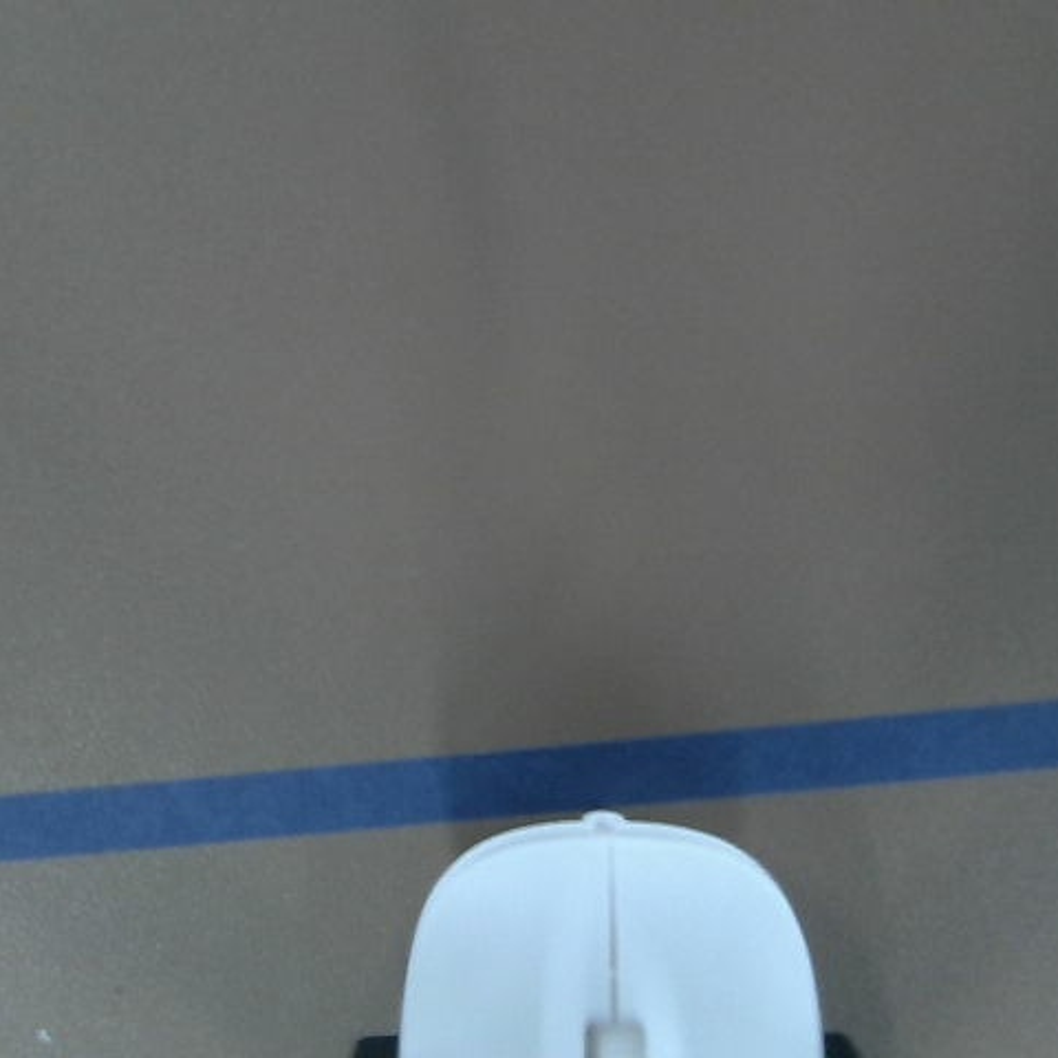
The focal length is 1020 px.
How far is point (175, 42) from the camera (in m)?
0.151
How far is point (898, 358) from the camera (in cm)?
15.3
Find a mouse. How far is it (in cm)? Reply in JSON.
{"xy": [602, 935], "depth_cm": 13.5}
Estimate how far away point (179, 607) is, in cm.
15.9
